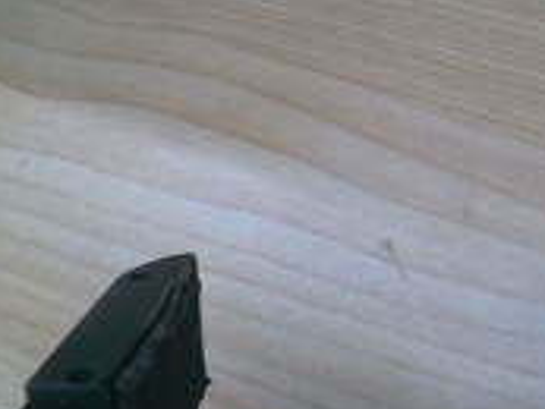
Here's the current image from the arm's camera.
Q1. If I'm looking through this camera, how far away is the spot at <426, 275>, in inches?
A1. 5

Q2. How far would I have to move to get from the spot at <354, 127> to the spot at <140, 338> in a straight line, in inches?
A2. 4

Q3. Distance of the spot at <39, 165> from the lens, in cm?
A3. 16

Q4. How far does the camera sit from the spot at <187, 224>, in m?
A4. 0.15

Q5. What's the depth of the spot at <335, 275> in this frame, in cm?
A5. 14

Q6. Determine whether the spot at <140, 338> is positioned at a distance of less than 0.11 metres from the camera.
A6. yes

